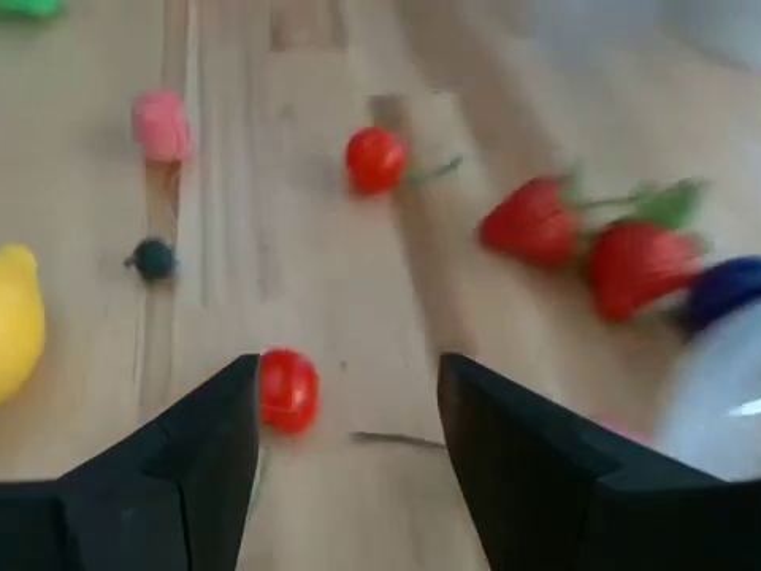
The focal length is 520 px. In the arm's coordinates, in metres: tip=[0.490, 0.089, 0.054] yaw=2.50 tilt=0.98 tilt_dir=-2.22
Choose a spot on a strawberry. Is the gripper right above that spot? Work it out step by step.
Strawberry: pixel (644, 267)
Going straight down, the gripper lands at: (340, 460)
Offset right in the image: about 0.104 m
Offset up in the image: about 0.060 m
Image right, in the arm's axes = (cos(yaw), sin(yaw)) = (cos(2.50), sin(2.50)) = (-0.801, 0.598)
Image up, in the arm's axes = (-sin(yaw), cos(yaw)) = (-0.598, -0.801)
Move = offset right * image right + offset up * image up = 0.104 * (-0.801, 0.598) + 0.060 * (-0.598, -0.801) = (-0.119, 0.014) m
Target = tip + move = (0.490, 0.089) + (-0.119, 0.014) = (0.371, 0.103) m
Distance to move = sqrt((-0.119)^2 + 0.014^2) = 0.120 m
Lined up (within 0.02 m)? 0.120 >= 0.02, so no
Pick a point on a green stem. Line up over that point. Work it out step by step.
Green stem: pixel (416, 180)
Going straight down, the gripper lands at: (340, 460)
Offset right in the image: about 0.035 m
Offset up in the image: about 0.120 m
Image right, in the arm's axes = (cos(yaw), sin(yaw)) = (cos(2.50), sin(2.50)) = (-0.801, 0.598)
Image up, in the arm's axes = (-sin(yaw), cos(yaw)) = (-0.598, -0.801)
Move = offset right * image right + offset up * image up = 0.035 * (-0.801, 0.598) + 0.120 * (-0.598, -0.801) = (-0.100, -0.075) m
Target = tip + move = (0.490, 0.089) + (-0.100, -0.075) = (0.390, 0.014) m
Distance to move = sqrt((-0.100)^2 + (-0.075)^2) = 0.125 m
Lined up before moving (within 0.02 m)? 0.125 >= 0.02, so no
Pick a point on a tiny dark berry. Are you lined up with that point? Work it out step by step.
Tiny dark berry: pixel (156, 262)
Going straight down, the gripper lands at: (340, 460)
Offset right in the image: about -0.065 m
Offset up in the image: about 0.066 m
Image right, in the arm's axes = (cos(yaw), sin(yaw)) = (cos(2.50), sin(2.50)) = (-0.801, 0.598)
Image up, in the arm's axes = (-sin(yaw), cos(yaw)) = (-0.598, -0.801)
Move = offset right * image right + offset up * image up = -0.065 * (-0.801, 0.598) + 0.066 * (-0.598, -0.801) = (0.013, -0.092) m
Target = tip + move = (0.490, 0.089) + (0.013, -0.092) = (0.503, -0.003) m
Distance to move = sqrt(0.013^2 + (-0.092)^2) = 0.093 m
Lined up (within 0.02 m)? 0.093 >= 0.02, so no
